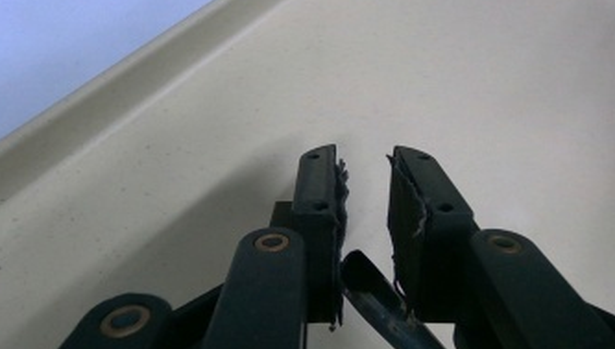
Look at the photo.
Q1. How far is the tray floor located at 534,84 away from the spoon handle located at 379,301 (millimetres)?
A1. 145 millimetres

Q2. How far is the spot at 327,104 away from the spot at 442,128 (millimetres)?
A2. 47 millimetres

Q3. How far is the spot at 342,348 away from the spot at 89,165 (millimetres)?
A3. 85 millimetres

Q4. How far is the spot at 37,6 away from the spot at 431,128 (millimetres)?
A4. 132 millimetres

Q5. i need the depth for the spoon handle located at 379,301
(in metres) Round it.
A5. 0.08 metres

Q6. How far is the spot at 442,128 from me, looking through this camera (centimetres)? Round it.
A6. 15 centimetres

